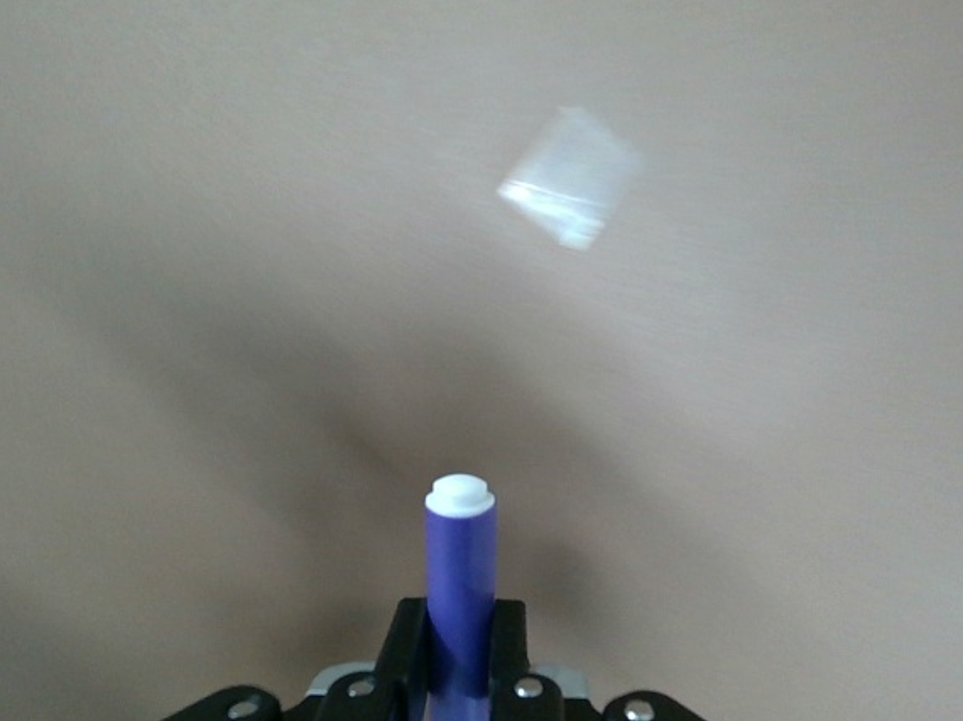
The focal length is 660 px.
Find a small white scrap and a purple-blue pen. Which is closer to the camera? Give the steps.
Small white scrap: at (568, 184), depth ≈ 17.2 cm
Purple-blue pen: at (458, 504), depth ≈ 14.1 cm
Depths: 14.1 < 17.2
Closer: purple-blue pen
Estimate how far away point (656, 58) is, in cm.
16.7
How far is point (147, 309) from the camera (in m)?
0.178
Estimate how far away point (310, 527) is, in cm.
18.8
